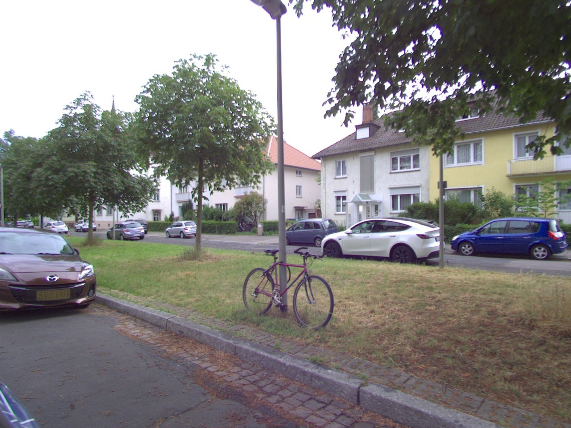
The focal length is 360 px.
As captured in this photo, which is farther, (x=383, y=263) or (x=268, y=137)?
(x=268, y=137)

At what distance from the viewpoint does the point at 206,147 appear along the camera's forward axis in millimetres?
10980

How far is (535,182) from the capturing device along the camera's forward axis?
20.9 meters

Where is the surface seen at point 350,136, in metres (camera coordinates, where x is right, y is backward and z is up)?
(5.62, -30.95, 6.51)

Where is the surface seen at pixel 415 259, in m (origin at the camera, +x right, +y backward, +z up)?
(3.89, -10.73, -1.33)

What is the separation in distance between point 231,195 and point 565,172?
29.4 metres

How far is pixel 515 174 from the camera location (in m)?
21.4

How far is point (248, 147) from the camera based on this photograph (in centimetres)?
1162

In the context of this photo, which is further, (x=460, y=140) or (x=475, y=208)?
(x=460, y=140)

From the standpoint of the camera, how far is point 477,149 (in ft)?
76.6

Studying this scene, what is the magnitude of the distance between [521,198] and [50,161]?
2464 centimetres

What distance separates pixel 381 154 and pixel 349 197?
4167mm

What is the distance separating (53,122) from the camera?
16.7m

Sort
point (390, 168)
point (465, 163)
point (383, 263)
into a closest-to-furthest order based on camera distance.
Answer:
point (383, 263) < point (465, 163) < point (390, 168)

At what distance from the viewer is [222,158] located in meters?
11.8

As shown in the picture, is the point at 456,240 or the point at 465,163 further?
the point at 465,163

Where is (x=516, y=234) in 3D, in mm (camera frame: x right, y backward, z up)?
(9258, -14370, -780)

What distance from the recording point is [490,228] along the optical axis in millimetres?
15164

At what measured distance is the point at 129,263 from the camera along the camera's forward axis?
9540 millimetres

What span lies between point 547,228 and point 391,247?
6.50 m

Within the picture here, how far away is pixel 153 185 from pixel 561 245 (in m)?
19.1

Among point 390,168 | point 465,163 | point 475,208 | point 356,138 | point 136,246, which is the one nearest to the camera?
point 136,246

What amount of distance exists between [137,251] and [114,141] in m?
8.30
